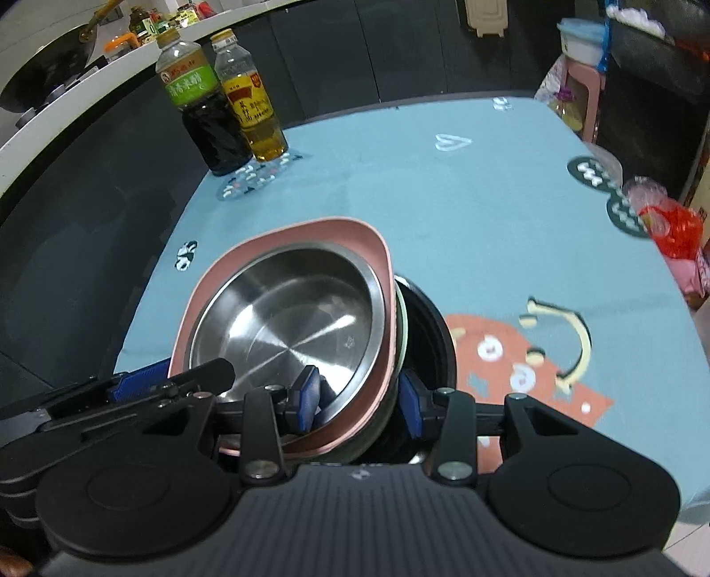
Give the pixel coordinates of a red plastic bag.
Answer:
(674, 226)

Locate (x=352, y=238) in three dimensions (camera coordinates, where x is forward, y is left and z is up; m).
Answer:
(0.179, 0.003, 0.031)

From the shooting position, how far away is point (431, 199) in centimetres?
33.1

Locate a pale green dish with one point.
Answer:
[401, 331]

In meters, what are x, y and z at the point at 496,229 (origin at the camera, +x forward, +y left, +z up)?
(0.288, -0.131, 0.061)

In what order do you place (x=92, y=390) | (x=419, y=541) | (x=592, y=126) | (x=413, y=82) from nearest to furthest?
(x=419, y=541) < (x=92, y=390) < (x=592, y=126) < (x=413, y=82)

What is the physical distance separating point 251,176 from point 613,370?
0.49 meters

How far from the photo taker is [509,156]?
350 mm

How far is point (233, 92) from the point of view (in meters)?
0.37

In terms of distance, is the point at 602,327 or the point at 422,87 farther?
the point at 422,87

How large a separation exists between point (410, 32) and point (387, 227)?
1.39 m

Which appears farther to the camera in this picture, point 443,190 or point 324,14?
point 324,14

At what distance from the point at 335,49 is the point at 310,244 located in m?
1.51

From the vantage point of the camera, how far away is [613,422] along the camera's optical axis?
0.541 ft

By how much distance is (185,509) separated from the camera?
0.133 feet

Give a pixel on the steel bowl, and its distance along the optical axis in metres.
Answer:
(289, 323), 0.185 metres

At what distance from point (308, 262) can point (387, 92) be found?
1.57 metres

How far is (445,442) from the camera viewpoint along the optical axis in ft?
0.22

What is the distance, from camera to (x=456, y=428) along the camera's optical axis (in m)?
0.07

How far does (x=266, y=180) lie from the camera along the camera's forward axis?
432mm

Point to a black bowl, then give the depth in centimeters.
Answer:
(432, 328), 18.8 centimeters
